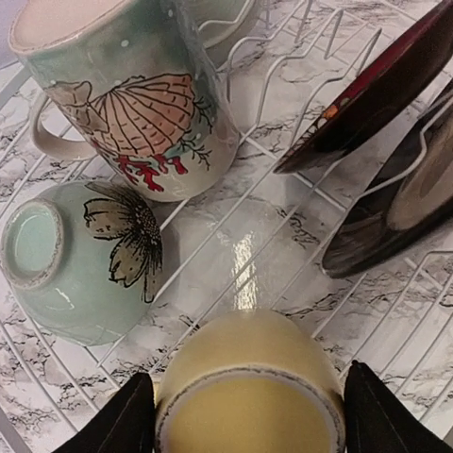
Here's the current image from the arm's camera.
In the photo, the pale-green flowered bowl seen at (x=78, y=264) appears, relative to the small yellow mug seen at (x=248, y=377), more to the left.
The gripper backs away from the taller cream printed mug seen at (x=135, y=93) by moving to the right.
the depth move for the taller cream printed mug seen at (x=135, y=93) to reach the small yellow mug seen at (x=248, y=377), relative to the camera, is closer
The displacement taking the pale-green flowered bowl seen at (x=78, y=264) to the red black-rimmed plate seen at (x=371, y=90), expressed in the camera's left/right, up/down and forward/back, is 13.5 cm right, 7.1 cm up and 5.5 cm back.
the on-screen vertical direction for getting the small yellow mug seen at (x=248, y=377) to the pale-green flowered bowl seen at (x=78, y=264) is up
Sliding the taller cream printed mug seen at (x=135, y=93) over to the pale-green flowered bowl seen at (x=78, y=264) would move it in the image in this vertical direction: down.
